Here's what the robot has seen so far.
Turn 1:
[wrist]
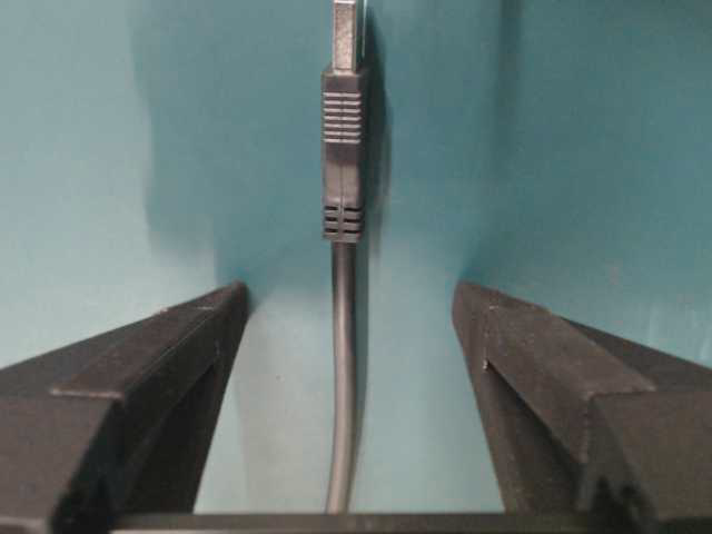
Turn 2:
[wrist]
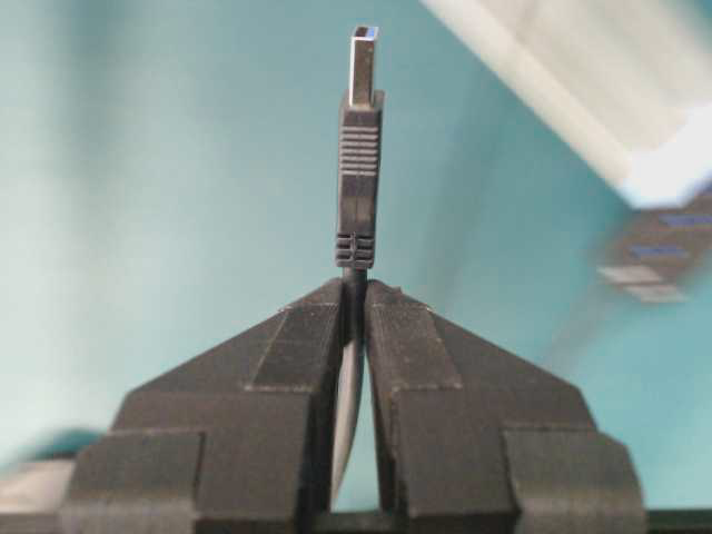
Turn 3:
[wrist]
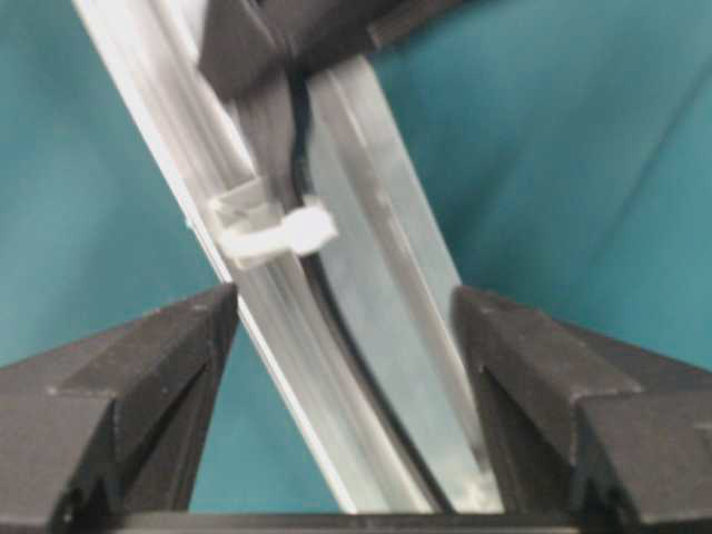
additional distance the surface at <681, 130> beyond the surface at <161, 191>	52 millimeters
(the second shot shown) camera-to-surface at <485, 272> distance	396 millimeters
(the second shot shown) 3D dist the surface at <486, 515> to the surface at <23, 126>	335 millimeters
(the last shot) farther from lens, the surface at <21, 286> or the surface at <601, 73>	the surface at <601, 73>
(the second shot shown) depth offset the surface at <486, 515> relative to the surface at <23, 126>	-275 millimeters
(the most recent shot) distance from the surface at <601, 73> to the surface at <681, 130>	40 millimeters
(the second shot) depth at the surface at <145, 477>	67 millimeters
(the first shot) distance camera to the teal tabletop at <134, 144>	153 millimeters
